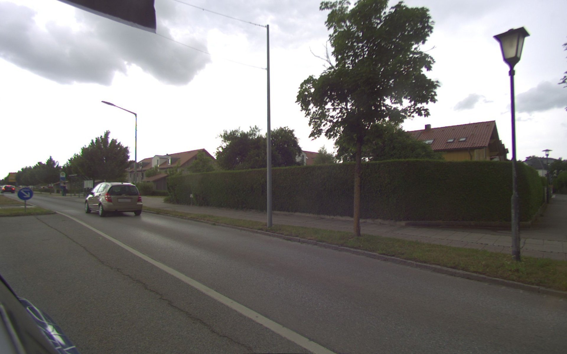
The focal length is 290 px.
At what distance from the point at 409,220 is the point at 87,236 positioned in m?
9.82

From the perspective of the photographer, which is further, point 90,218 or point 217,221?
point 90,218

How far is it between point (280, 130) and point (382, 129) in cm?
1958

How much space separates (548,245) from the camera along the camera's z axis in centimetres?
683

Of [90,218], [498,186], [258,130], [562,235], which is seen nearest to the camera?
[562,235]

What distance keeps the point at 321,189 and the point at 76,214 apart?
12242 mm

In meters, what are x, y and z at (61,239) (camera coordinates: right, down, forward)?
(-5.55, 1.58, 7.50)

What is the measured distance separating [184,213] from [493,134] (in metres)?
32.3

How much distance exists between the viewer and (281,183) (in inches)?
528

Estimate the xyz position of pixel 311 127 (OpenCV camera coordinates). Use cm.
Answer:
(84, -123, 763)

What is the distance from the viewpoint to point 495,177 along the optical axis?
9.87 m

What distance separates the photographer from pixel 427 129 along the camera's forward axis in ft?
111

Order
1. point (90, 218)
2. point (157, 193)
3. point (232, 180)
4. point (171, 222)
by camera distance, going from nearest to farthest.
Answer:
point (171, 222) → point (90, 218) → point (232, 180) → point (157, 193)

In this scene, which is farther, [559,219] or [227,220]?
[559,219]

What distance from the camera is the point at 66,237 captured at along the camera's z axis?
7.93m

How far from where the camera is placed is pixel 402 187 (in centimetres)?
989

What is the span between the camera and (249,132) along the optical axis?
27668mm

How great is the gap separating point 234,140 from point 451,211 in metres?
18.7

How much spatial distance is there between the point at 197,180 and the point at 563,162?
3100 inches

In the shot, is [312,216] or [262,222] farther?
[312,216]

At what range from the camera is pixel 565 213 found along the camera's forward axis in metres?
17.0

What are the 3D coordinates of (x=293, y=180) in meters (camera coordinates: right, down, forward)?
(0.61, 0.19, 12.98)

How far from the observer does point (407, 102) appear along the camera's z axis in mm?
6860
